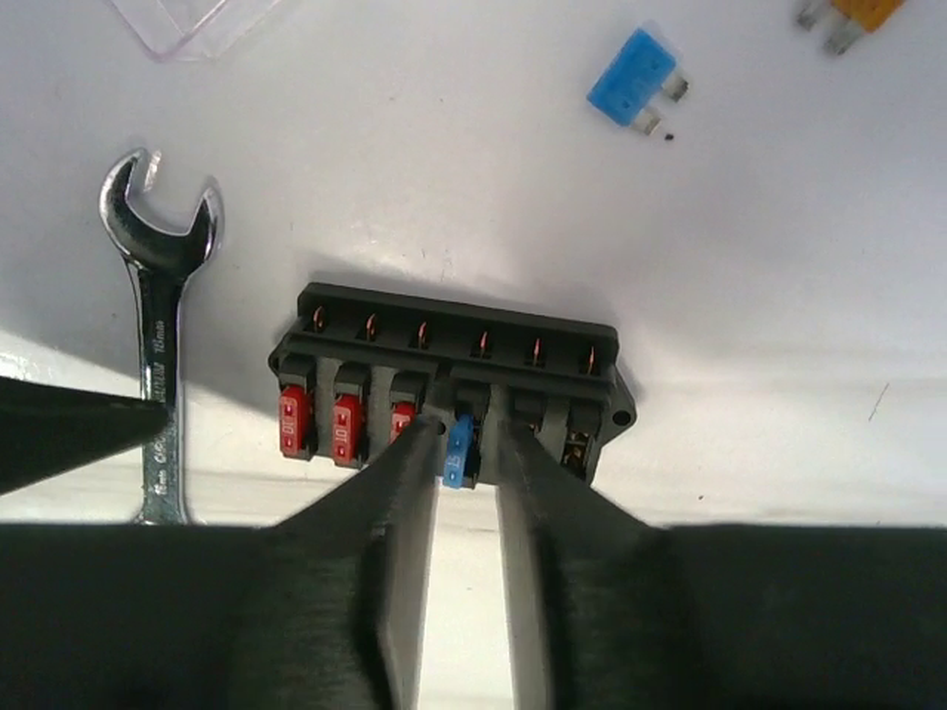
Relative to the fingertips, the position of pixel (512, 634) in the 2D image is lower.
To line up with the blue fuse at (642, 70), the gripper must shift right.
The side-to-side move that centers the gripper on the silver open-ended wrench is 9 centimetres left.
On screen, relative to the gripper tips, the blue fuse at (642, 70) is higher.
